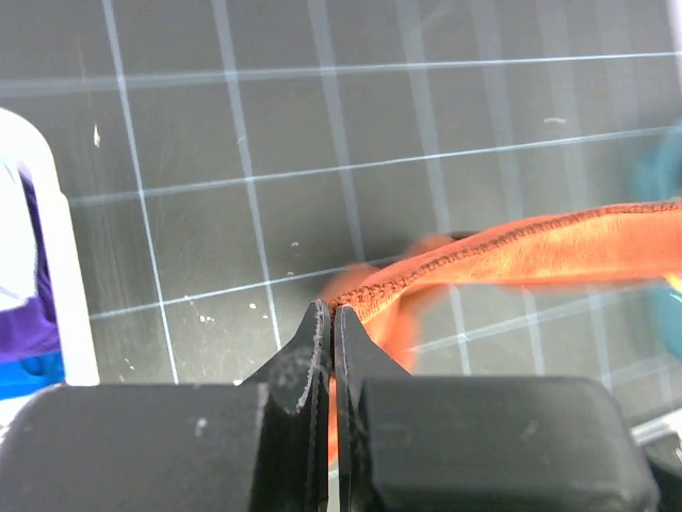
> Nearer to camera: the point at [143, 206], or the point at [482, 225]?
The point at [143, 206].
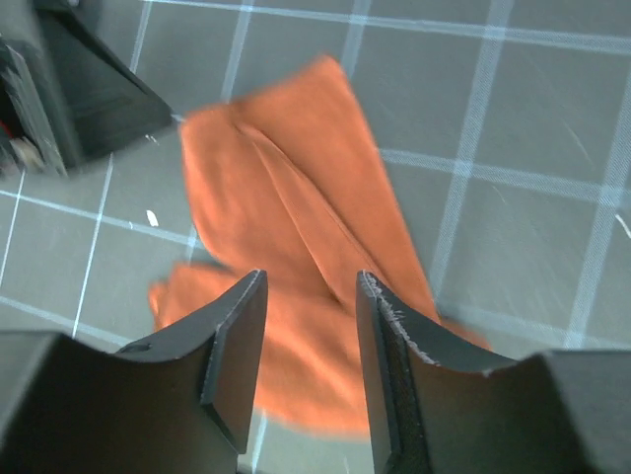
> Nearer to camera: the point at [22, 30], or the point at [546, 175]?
The point at [22, 30].
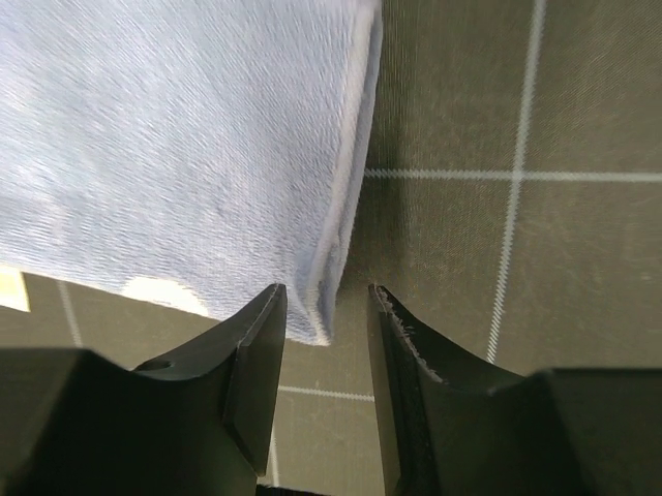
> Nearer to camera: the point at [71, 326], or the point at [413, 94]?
The point at [413, 94].
